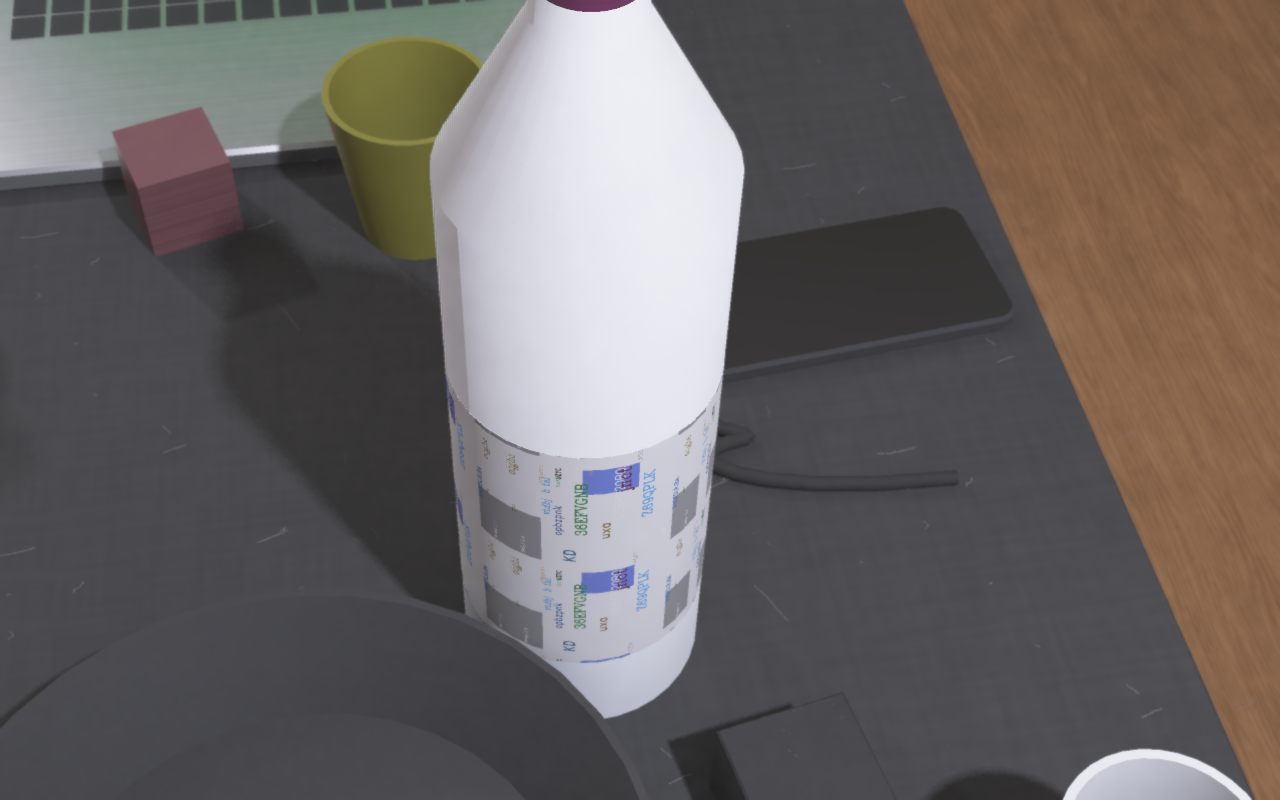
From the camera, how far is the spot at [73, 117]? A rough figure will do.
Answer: Around 32 inches.
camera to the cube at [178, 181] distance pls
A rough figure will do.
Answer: Around 29 inches.
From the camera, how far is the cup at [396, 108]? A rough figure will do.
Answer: Around 31 inches.
